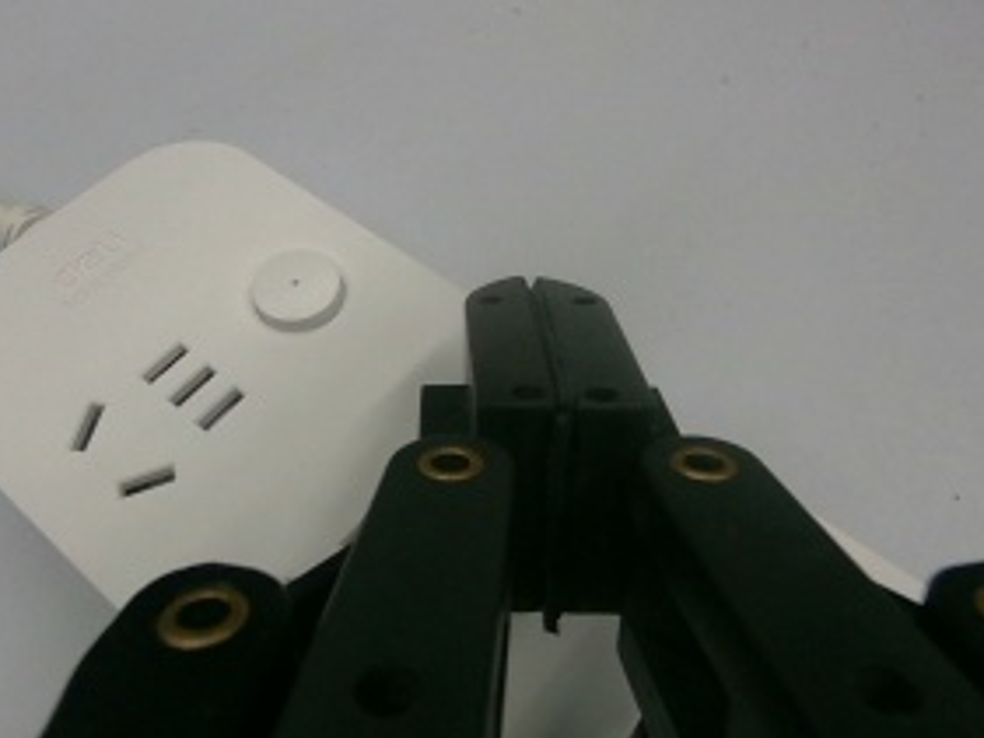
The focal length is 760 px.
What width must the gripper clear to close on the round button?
0.6 in.
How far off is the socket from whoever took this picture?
4.6 in.
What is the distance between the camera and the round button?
4.7 in.
